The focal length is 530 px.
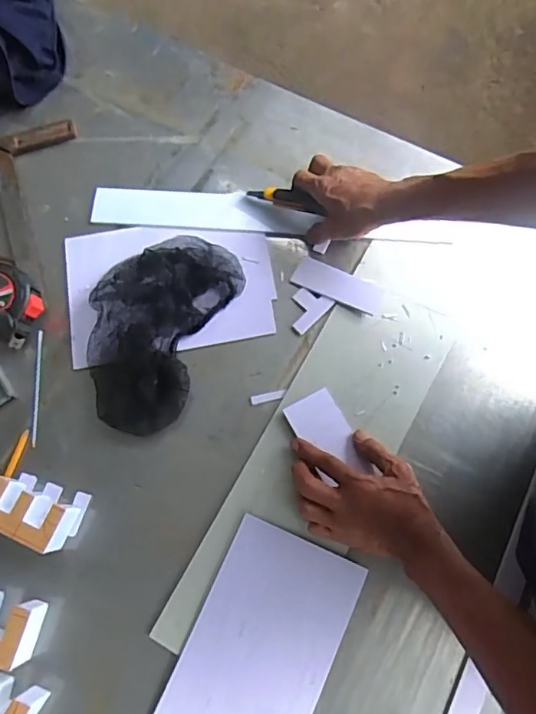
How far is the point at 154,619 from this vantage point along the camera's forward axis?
21.21 inches

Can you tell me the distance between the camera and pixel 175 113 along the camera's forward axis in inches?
28.06

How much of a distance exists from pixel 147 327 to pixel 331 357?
8.30 inches

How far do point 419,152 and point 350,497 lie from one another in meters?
0.461

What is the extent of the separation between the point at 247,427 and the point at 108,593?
22.7 centimetres

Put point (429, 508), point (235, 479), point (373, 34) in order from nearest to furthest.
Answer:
1. point (429, 508)
2. point (235, 479)
3. point (373, 34)

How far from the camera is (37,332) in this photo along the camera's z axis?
24.87 inches

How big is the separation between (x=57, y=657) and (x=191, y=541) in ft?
0.577

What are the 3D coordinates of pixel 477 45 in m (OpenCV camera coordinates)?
(0.667, -0.995, 1.718)

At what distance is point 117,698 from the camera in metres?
0.518

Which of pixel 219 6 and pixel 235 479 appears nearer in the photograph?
pixel 235 479

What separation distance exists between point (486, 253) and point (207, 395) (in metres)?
0.383

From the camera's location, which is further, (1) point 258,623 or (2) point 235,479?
(2) point 235,479

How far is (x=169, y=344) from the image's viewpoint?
0.610 meters

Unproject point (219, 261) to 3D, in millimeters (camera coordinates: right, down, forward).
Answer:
(-59, -115, 639)

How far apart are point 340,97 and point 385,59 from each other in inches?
7.15

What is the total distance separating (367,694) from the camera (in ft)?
1.704

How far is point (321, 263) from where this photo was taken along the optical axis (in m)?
0.647

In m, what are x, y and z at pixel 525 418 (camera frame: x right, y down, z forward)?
(0.292, 0.069, 0.601)

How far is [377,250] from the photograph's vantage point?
0.649 meters

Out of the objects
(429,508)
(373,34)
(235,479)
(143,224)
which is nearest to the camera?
(429,508)

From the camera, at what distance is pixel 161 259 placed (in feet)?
2.069

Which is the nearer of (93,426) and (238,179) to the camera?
(93,426)
